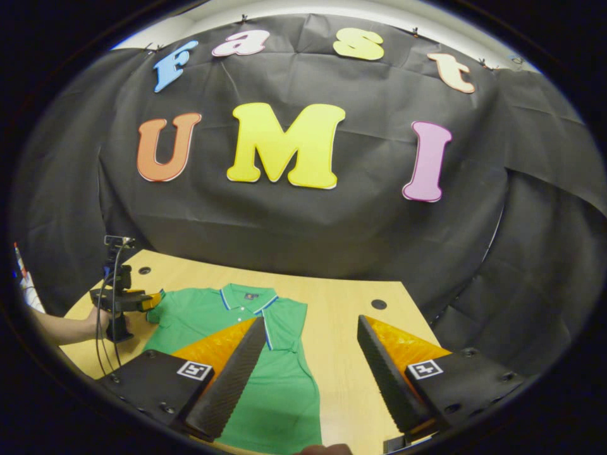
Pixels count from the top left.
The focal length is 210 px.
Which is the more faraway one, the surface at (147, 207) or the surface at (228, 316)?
the surface at (147, 207)

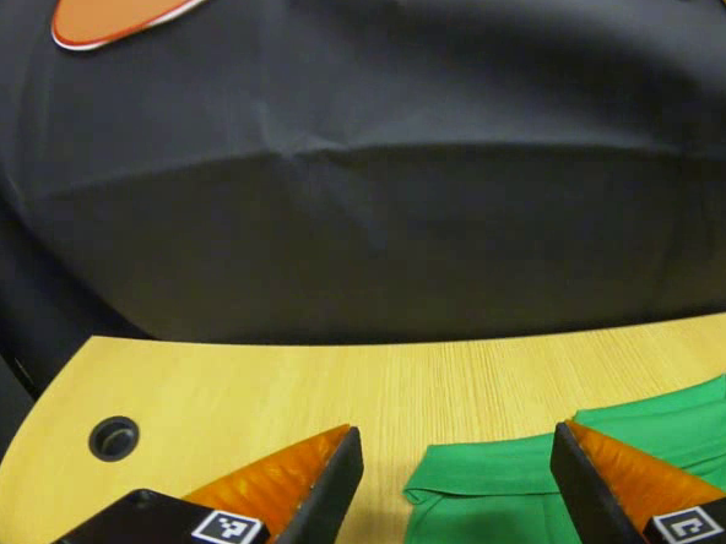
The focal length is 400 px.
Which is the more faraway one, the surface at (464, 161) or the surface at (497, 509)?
the surface at (464, 161)

